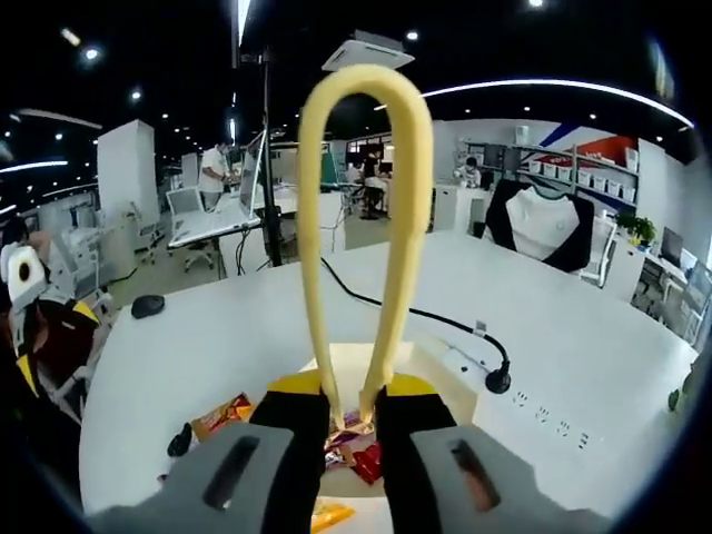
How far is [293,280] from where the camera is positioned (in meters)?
0.52

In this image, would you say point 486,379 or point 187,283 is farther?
point 187,283

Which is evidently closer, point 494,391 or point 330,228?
point 494,391

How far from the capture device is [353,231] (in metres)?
3.53

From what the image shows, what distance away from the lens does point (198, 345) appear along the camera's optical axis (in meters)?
0.31

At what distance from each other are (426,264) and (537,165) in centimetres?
458.7

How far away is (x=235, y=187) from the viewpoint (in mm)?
3194

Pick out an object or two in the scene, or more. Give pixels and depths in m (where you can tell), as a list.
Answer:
- round white table (577,389)
- shallow cream-coloured container (436,367): 0.248 m
- black cable (417,312)
- orange-and-brown snack packet (223,415): 0.190 m

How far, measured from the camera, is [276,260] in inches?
32.09

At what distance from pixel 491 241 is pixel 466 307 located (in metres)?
0.53

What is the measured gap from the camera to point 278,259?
817 mm

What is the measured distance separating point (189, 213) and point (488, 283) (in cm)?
283.3

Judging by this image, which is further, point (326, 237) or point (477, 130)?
point (477, 130)

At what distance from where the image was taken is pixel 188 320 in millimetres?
365

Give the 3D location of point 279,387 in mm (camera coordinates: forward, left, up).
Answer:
(82, 30, -50)

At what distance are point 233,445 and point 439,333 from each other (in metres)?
0.35

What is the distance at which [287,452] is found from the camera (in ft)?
0.17

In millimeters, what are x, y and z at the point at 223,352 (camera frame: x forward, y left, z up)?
(302, 200, -134)
